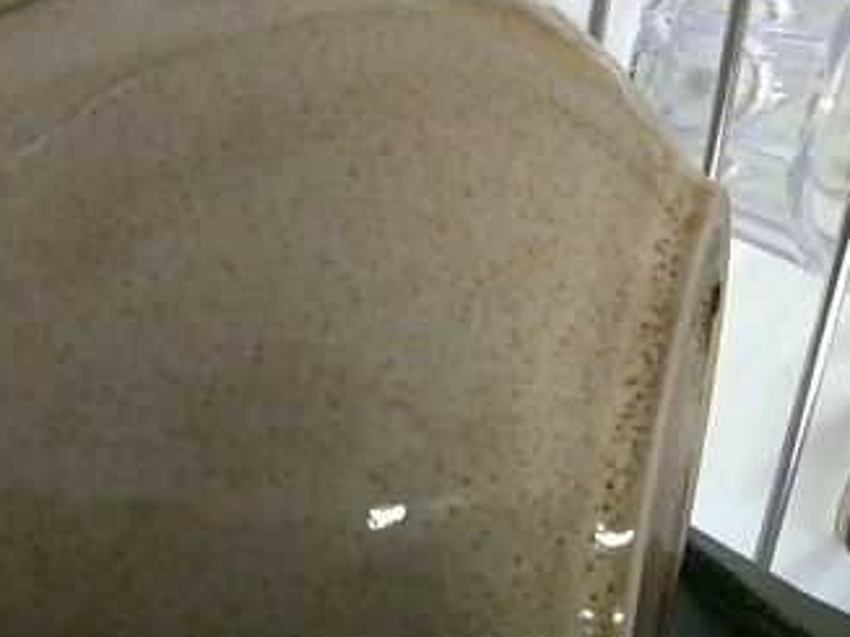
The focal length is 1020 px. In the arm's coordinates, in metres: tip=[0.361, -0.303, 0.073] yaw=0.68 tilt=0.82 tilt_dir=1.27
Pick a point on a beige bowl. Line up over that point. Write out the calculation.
Beige bowl: at (211, 341)
Going straight down, the gripper lands at: (140, 396)
Error right in the image ≈ -0.047 m (measured parallel to the ground, though from here the point appears right of the landing spot)
Error up in the image ≈ 0.057 m
Image right, in the arm's axes = (cos(yaw), sin(yaw)) = (cos(0.68), sin(0.68)) = (0.778, 0.629)
Image up, in the arm's axes = (-sin(yaw), cos(yaw)) = (-0.629, 0.778)
Move = error right × image right + error up × image up = -0.047 × (0.778, 0.629) + 0.057 × (-0.629, 0.778) = (-0.072, 0.015) m
New position = tip + move = (0.361, -0.303) + (-0.072, 0.015) = (0.289, -0.288) m
Distance to move = √((-0.072)² + 0.015²) = 0.074 m
Lined up before the move (within 0.02 m)? 0.074 ≥ 0.02, so no
